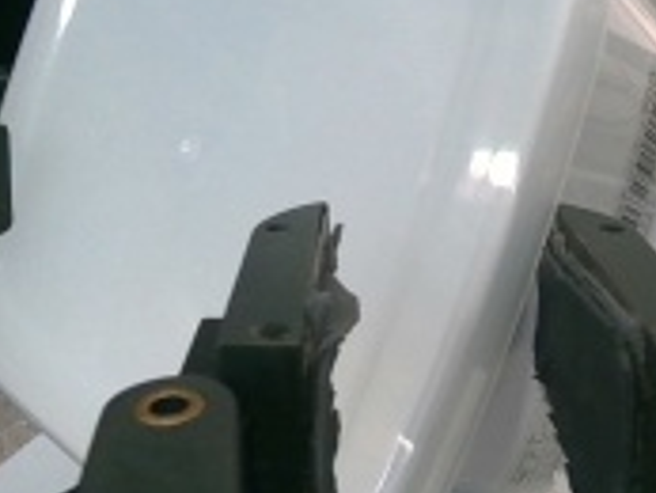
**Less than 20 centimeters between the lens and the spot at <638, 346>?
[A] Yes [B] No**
A

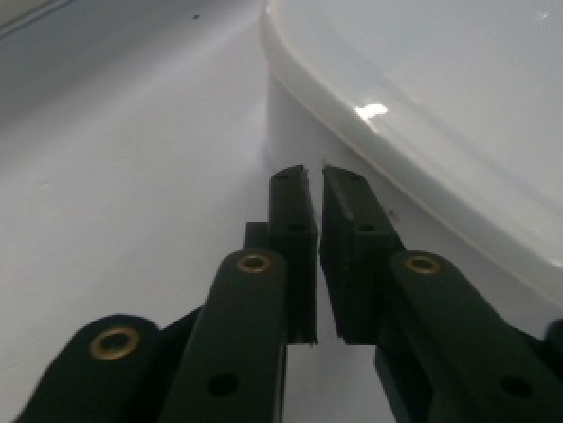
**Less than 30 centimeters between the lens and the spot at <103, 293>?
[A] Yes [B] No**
A

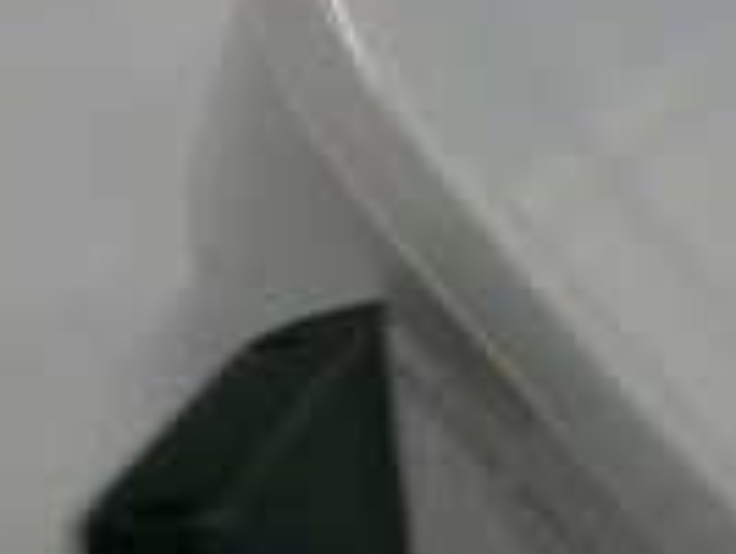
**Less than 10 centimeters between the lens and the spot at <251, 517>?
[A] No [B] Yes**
B

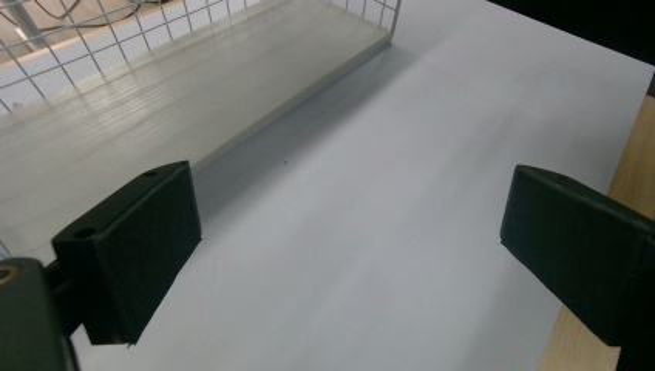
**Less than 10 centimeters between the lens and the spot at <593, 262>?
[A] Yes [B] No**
A

